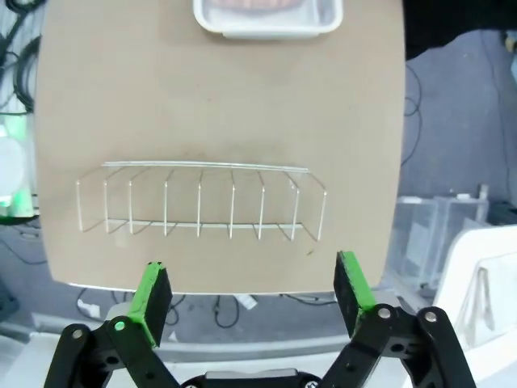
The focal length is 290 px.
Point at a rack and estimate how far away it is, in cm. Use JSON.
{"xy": [261, 183], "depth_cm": 42.5}
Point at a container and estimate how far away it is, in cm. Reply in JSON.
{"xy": [295, 19], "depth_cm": 37.4}
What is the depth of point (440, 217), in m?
1.38
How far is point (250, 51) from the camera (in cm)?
38.0
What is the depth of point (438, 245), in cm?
142.0
